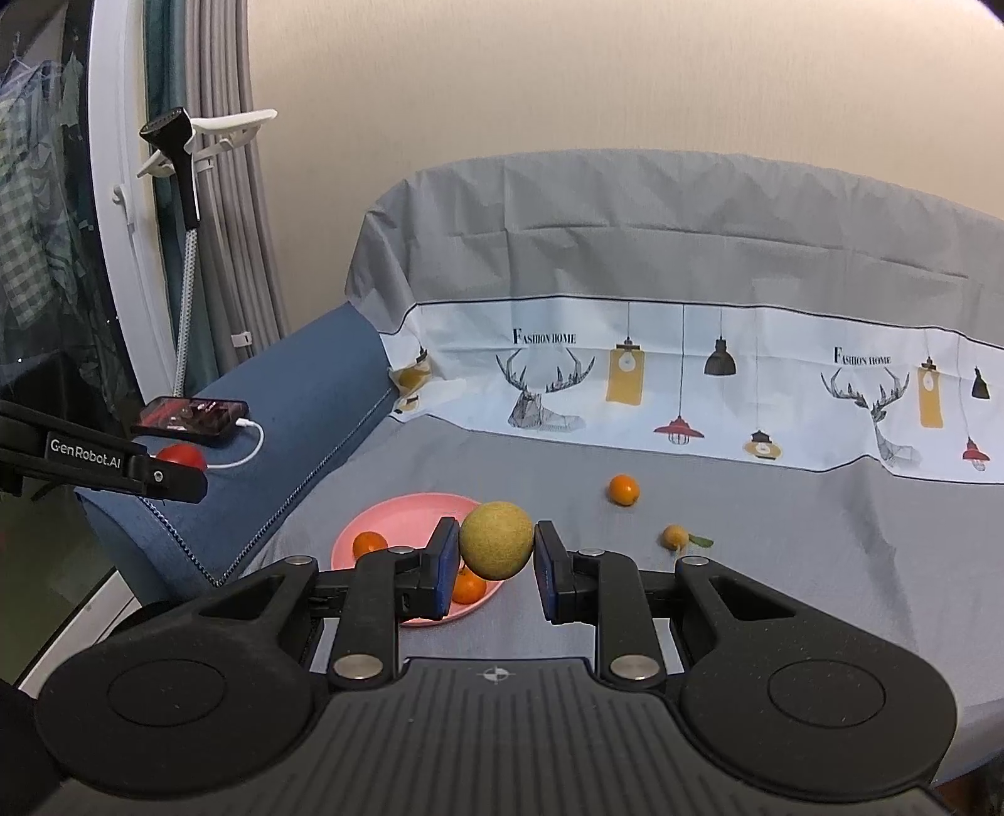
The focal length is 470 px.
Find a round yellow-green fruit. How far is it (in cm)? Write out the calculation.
Pixel: (496, 540)
Endpoints: (495, 581), (497, 501)
Span in pixels = sqrt((497 - 495)^2 + (581 - 501)^2) = 80 px
Actual span: about 2.4 cm
Depth = focal length * actual span / span in pixels = 470 * 2.4 / 80 = 14.1 cm
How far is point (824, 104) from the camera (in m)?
0.634
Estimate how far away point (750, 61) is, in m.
0.647
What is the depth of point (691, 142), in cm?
77.2
